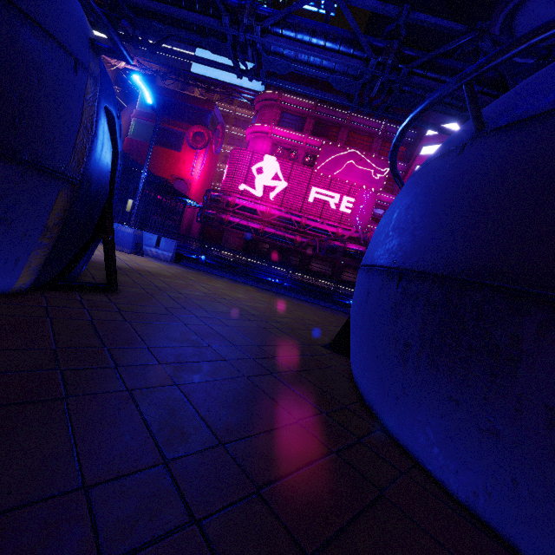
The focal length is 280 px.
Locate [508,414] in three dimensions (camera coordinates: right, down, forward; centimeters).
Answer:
(155, 91, 186)

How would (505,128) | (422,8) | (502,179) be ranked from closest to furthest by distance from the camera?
(502,179)
(505,128)
(422,8)

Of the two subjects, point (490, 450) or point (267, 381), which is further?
point (267, 381)

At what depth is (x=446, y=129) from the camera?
11344 millimetres

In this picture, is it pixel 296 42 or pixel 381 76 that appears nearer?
pixel 296 42

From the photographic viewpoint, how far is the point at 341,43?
364 inches

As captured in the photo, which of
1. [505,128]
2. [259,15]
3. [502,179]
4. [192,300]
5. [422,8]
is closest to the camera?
[502,179]

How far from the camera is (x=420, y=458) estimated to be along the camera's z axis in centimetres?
258

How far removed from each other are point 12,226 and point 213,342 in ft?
9.18

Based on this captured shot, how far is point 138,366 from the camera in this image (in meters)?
2.87

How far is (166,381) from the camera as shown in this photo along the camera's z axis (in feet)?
9.01

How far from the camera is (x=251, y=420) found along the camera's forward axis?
2.52 meters

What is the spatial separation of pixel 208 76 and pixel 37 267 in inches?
2099

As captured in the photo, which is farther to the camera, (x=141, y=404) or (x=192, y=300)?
(x=192, y=300)

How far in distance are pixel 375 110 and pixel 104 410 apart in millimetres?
13269

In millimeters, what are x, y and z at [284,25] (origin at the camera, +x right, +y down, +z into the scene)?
(245, -8383, 9234)

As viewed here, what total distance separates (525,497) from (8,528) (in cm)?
288

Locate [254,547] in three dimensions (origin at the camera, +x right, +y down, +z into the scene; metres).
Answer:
(-0.12, 1.40, 1.44)

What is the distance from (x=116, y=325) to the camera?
3.74 metres

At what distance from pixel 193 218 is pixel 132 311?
160 feet

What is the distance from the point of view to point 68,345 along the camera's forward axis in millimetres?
2877

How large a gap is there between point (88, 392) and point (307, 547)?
1.93 meters

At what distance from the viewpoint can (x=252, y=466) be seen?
1975 mm
